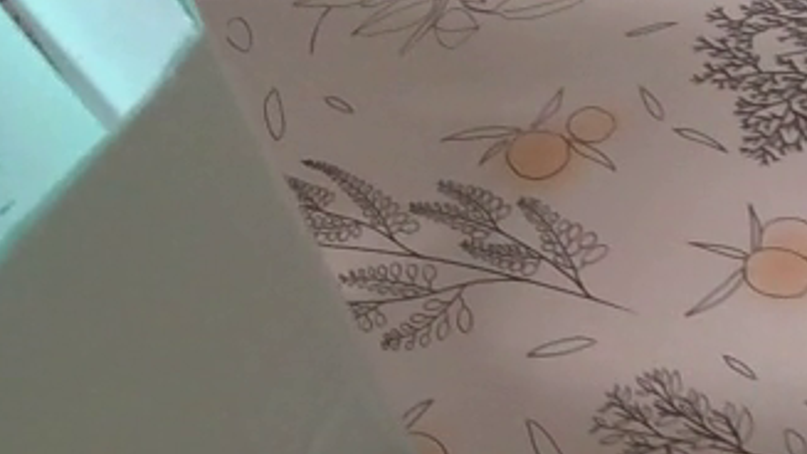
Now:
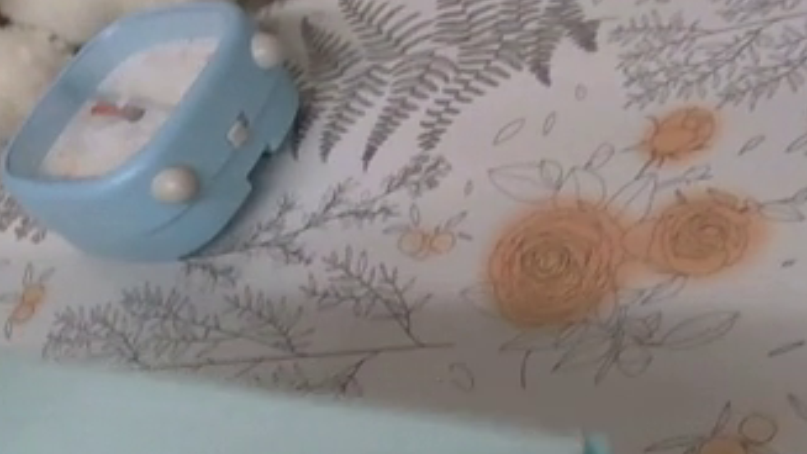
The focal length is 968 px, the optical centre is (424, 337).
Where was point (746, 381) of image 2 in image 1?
[590, 64]
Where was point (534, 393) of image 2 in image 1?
[322, 60]
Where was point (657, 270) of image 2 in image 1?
out of view
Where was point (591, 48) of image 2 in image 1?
out of view
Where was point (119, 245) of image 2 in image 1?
out of view
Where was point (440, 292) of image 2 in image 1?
out of view
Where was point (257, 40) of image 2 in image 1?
out of view
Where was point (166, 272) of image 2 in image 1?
out of view
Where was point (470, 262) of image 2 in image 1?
out of view
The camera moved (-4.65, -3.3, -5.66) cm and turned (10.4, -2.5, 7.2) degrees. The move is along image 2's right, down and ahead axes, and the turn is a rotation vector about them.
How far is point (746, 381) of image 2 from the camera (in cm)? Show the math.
Match in image 1: (590, 64)
Lens distortion: small
Corrected for the turn = (590, 64) rotated by (-10.4, 2.5, -7.2) degrees = (603, 224)
Shift in y = 224 − 381 = -157 px
Pixels from centre = 224 − 337 = -113 px
Depth = (focal length × move down − pixels from centre × move ahead) / shift = (968 × (-3.3) − (-113) × (-5.66)) / (-157) = (-3194.4 − 639.58) / (-157) = -3833.98 / (-157) = 24.4 cm
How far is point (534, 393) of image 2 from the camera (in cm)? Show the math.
Match in image 1: (322, 60)
Lens distortion: small
Corrected for the turn = (322, 60) rotated by (-10.4, 2.5, -7.2) degrees = (345, 255)
Shift in x = 345 − 534 = -189 px
Pixels from centre = 345 − 424 = -79 px
Depth = (focal length × move right − pixels from centre × move ahead) / shift = (968 × (-4.65) − (-79) × (-5.66)) / (-189) = (-4501.2 − 447.14) / (-189) = -4948.34 / (-189) = 26.2 cm
